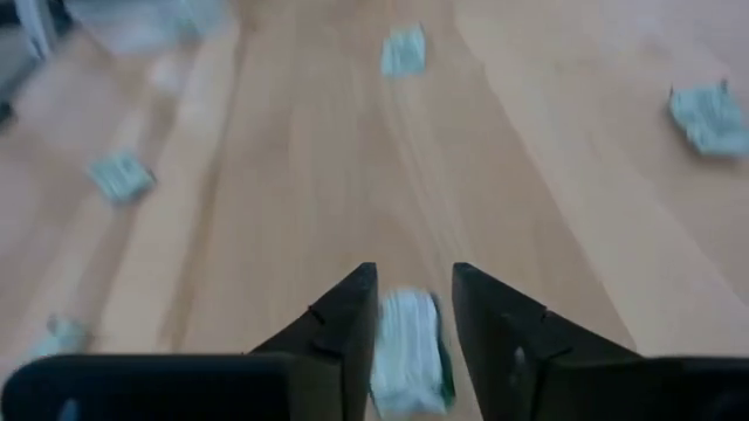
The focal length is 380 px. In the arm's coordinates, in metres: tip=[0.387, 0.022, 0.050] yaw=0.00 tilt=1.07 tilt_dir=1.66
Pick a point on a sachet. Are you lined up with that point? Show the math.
Sachet: at (409, 352)
Going straight down, the gripper lands at: (427, 351)
Error right in the picture ~ -0.008 m
Error up in the picture ~ 0.000 m
Picture right, in the arm's axes = (cos(yaw), sin(yaw)) = (cos(0.00), sin(0.00)) = (1.000, 0.000)
Picture up, in the arm's axes = (-sin(yaw), cos(yaw)) = (0.000, 1.000)
Move = error right * picture right + error up * picture up = -0.008 * (1.000, 0.000) + 0.000 * (0.000, 1.000) = (-0.008, 0.000) m
Target = tip + move = (0.387, 0.022) + (-0.008, 0.000) = (0.379, 0.022) m
Distance to move = sqrt((-0.008)**2 + 0.000**2) = 0.008 m
Lined up (within 0.02 m)? 0.008 < 0.02, so yes
